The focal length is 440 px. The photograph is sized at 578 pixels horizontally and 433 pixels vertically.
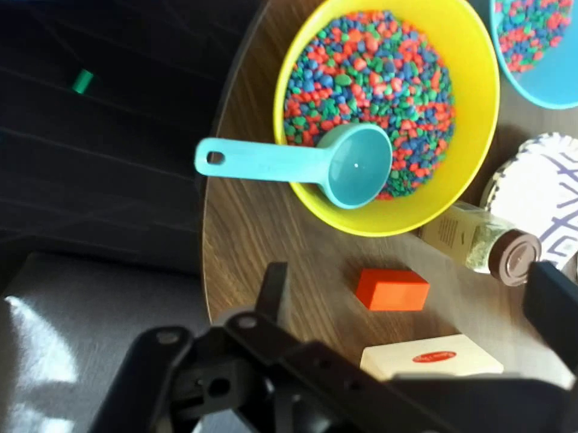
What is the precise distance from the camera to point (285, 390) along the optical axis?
0.094m

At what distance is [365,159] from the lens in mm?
322

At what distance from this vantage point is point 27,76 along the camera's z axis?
1.161 m

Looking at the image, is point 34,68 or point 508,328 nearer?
point 508,328

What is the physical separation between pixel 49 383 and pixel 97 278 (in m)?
0.251

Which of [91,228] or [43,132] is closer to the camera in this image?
[43,132]

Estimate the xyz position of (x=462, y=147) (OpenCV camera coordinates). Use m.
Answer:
(0.139, -0.056, 0.345)

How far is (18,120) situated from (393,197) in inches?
45.28

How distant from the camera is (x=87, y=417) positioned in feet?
3.421

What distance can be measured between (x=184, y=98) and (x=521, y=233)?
3.746 feet

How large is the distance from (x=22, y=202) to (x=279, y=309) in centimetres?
132.2

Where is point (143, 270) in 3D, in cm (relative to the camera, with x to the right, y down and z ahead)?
(-40.0, 15.0, 126.7)

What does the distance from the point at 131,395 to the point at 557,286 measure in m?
0.123

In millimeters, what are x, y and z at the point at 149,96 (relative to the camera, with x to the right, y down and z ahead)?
(-385, -334, 1269)

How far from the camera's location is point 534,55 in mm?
382

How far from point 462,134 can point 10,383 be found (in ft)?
3.472

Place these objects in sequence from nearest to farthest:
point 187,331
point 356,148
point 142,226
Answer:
1. point 187,331
2. point 356,148
3. point 142,226

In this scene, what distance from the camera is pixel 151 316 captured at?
44.17 inches

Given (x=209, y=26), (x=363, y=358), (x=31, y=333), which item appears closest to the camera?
(x=363, y=358)

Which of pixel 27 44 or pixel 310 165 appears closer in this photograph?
pixel 310 165

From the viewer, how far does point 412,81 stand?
321 millimetres

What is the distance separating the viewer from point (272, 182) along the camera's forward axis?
1.158 ft

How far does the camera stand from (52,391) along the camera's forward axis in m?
1.009
